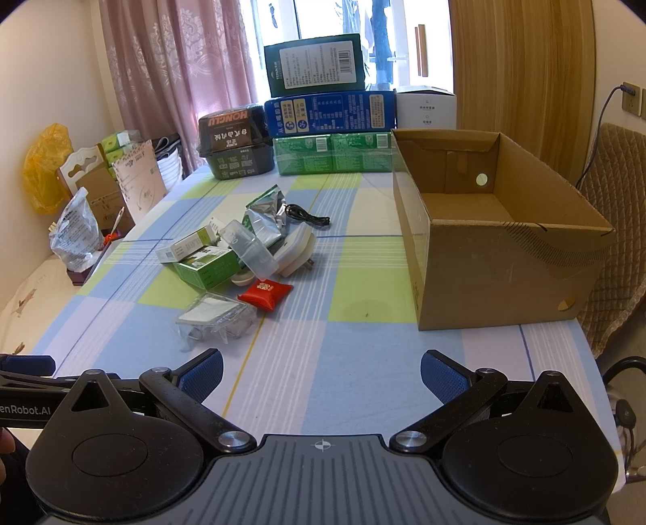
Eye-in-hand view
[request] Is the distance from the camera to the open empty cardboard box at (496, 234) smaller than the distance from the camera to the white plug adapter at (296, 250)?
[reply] Yep
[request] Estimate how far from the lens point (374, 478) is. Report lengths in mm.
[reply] 46 mm
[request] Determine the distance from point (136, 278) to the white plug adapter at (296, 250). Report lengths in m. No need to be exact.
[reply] 0.30 m
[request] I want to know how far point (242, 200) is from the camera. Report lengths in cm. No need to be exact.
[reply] 61 cm
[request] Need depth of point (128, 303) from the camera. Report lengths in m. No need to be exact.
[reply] 0.40 m
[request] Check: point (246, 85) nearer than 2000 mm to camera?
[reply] Yep
